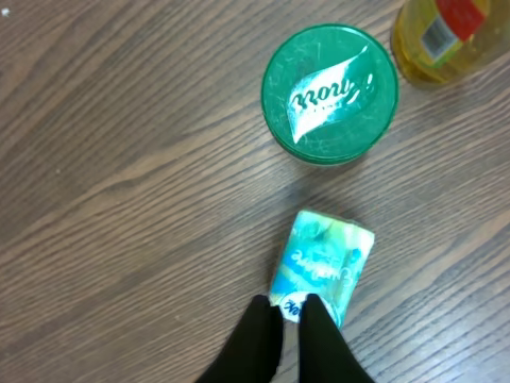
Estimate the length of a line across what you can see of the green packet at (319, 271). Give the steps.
Actual size ≈ 5.0 cm
Endpoints: (282, 257), (355, 284)
Apparent size = √((355 - 282)² + (284 - 257)²) = 78 px
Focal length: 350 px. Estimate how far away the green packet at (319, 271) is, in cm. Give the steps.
Distance = focal length · actual size / apparent size = 350 · 5.0 / 78 = 22.4 cm
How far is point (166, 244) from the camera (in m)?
0.261
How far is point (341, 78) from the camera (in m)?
0.160
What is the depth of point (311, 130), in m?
0.162
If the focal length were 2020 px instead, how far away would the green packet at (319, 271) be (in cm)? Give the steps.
Distance = focal length · actual size / apparent size = 2020 · 5.0 / 78 = 129.5 cm
